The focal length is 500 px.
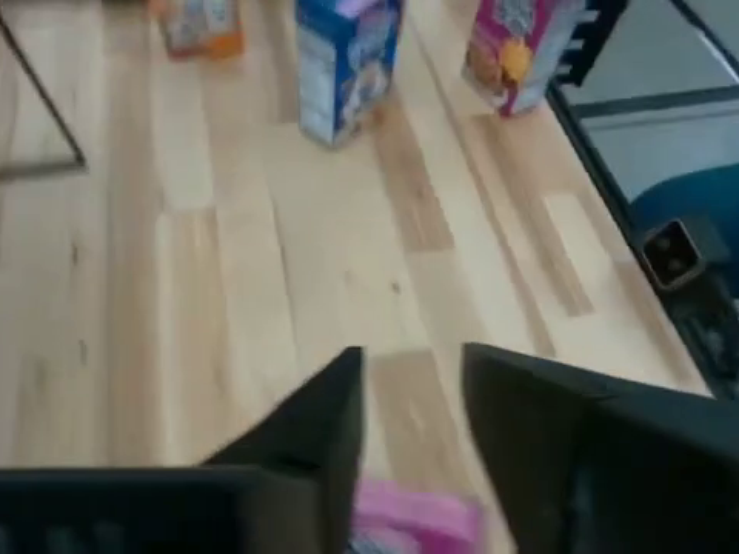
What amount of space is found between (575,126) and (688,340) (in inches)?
8.56

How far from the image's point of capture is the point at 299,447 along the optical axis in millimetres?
62

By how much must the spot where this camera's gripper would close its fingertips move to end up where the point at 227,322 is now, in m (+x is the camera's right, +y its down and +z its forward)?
(-0.108, 0.011, 0.234)

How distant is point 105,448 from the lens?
0.966ft

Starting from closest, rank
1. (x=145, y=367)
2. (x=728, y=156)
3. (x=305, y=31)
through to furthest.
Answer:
1. (x=145, y=367)
2. (x=305, y=31)
3. (x=728, y=156)

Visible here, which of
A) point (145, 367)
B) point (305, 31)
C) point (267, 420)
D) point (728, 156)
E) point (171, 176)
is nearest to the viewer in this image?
point (267, 420)

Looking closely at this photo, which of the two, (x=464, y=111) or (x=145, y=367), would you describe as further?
(x=464, y=111)

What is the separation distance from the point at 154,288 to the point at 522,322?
266 mm

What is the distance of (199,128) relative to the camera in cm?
43.0

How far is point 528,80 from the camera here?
44.0 centimetres

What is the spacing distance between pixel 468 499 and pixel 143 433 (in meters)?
0.202

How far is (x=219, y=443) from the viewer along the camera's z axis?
0.303m

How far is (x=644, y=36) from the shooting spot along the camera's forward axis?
1985mm

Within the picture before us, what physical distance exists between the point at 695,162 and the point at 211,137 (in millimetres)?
1739

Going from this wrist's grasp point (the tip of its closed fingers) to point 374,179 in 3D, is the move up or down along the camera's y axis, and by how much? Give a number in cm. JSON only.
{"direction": "up", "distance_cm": 10.2}

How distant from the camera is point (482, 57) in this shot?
45.9 centimetres

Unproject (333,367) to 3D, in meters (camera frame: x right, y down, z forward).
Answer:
(-0.007, 0.017, 0.093)

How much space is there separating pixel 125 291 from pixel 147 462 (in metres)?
0.120

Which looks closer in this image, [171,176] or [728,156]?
[171,176]

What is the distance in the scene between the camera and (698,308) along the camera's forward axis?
14.30 inches

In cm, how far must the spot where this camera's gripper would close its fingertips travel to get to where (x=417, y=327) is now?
24.8

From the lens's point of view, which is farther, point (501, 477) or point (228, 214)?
point (228, 214)

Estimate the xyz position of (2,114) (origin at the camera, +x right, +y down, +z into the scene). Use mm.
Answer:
(-312, -138, 416)

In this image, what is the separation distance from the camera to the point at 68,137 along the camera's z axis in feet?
1.292

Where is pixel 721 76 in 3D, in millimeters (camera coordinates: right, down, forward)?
(1343, -767, 1903)

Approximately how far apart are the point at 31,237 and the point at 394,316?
272 millimetres

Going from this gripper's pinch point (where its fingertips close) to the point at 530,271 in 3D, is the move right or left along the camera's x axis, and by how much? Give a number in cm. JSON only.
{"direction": "right", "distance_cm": 11.6}
